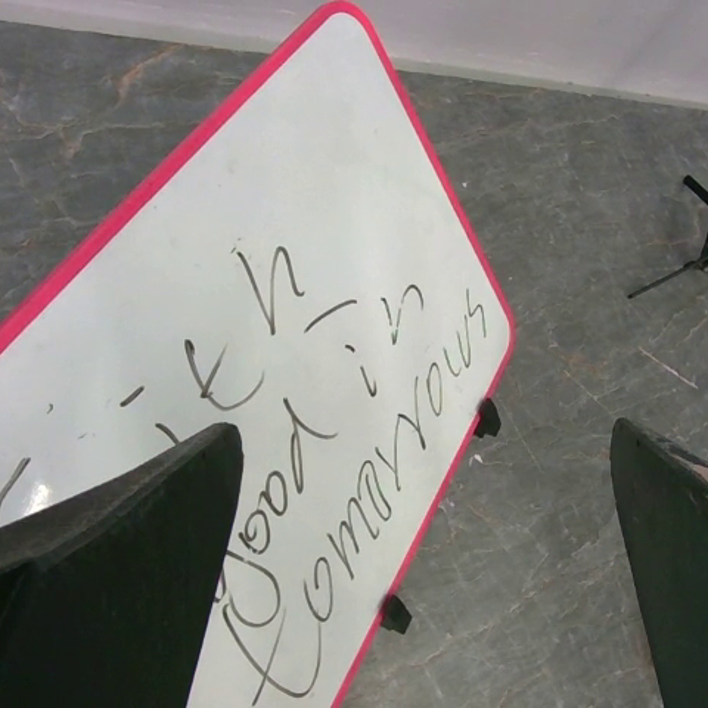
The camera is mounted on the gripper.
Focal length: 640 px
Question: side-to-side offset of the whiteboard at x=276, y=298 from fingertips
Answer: left: 2.9 inches

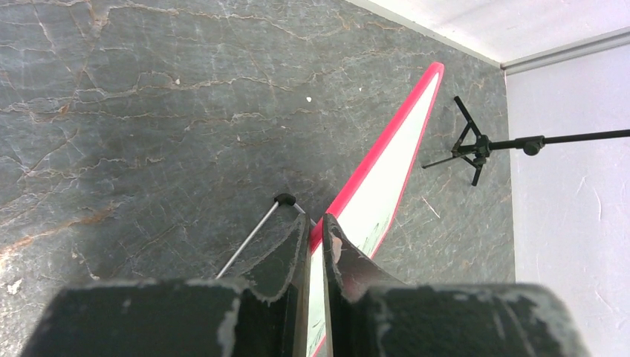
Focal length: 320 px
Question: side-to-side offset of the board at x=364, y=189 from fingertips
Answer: right: 1.0 inches

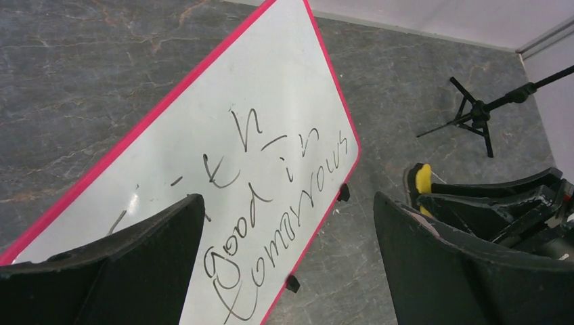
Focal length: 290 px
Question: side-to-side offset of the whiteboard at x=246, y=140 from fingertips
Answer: left: 1.7 inches

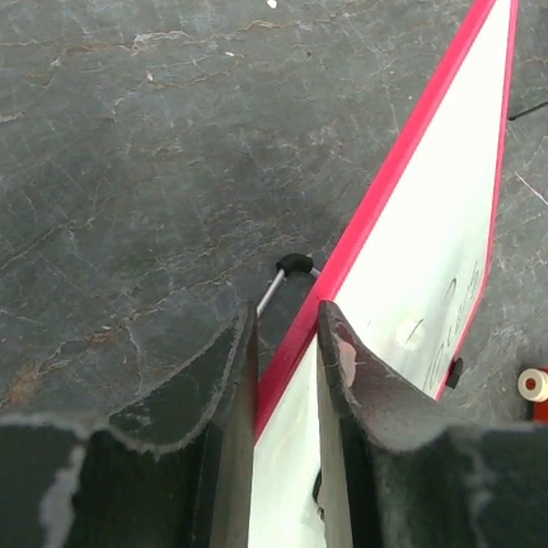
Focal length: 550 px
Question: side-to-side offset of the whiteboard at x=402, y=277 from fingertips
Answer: right: 1.7 inches

